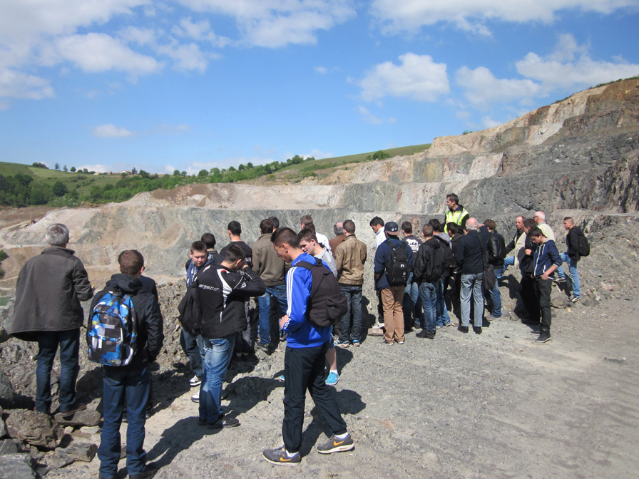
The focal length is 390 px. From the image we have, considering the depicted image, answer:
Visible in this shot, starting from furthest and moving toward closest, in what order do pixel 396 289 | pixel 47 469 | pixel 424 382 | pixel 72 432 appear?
pixel 396 289 > pixel 424 382 > pixel 72 432 > pixel 47 469

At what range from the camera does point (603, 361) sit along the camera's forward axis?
599 centimetres

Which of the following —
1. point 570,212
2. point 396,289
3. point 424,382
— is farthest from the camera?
point 570,212

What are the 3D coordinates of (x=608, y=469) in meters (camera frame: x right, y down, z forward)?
(2.52, 2.00, 3.43)

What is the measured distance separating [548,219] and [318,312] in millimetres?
18547

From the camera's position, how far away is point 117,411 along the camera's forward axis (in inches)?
135

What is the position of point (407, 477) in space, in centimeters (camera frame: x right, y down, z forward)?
(75, 203, 335)

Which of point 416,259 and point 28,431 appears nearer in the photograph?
point 28,431

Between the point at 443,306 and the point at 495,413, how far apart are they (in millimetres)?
3247

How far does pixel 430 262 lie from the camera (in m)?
6.66

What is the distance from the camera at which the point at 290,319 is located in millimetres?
3345

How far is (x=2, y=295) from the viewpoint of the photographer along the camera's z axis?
84.6 feet

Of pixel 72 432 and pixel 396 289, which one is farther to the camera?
pixel 396 289

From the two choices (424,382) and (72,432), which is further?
(424,382)

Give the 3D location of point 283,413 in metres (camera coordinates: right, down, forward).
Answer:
(-0.42, 2.01, 4.55)

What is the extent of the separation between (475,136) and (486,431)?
39.0 m

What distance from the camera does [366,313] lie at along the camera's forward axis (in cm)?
794

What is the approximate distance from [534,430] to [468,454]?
0.92 metres

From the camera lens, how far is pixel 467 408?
4503 mm

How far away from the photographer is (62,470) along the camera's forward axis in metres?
3.58

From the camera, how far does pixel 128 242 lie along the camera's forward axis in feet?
109

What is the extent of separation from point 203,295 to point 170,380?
2.28 meters

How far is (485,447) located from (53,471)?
157 inches
